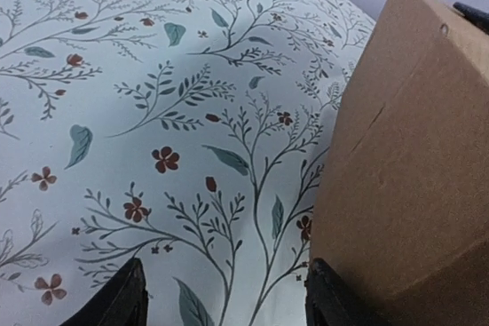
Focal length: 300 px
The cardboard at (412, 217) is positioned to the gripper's right.
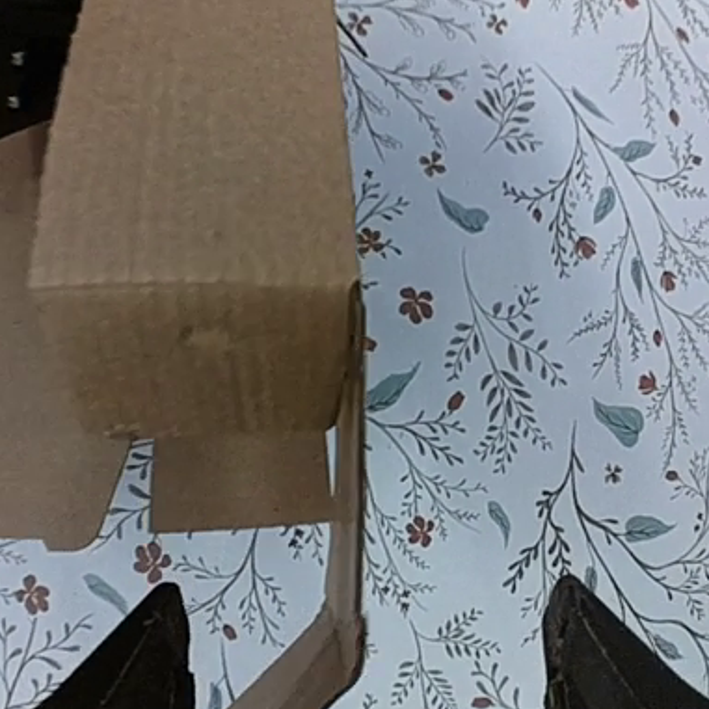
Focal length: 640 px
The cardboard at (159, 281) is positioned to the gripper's left.
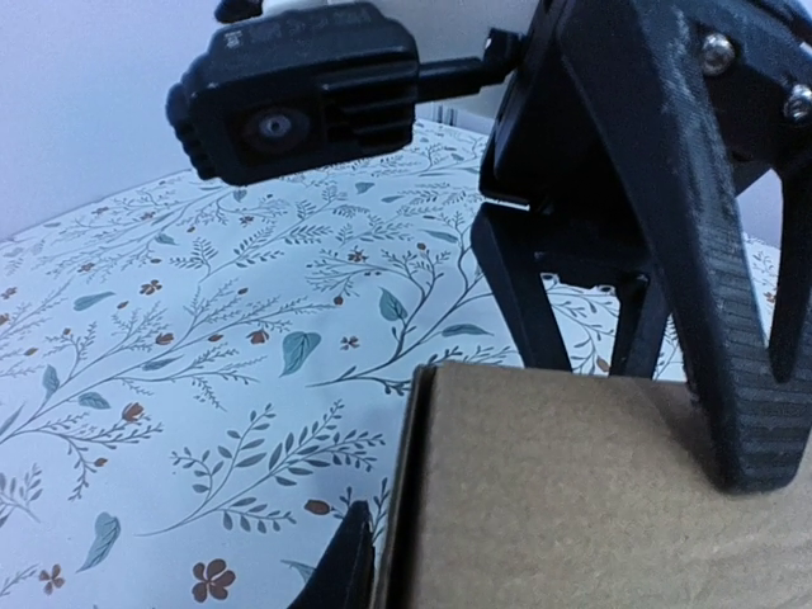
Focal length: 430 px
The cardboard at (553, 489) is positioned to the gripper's right.
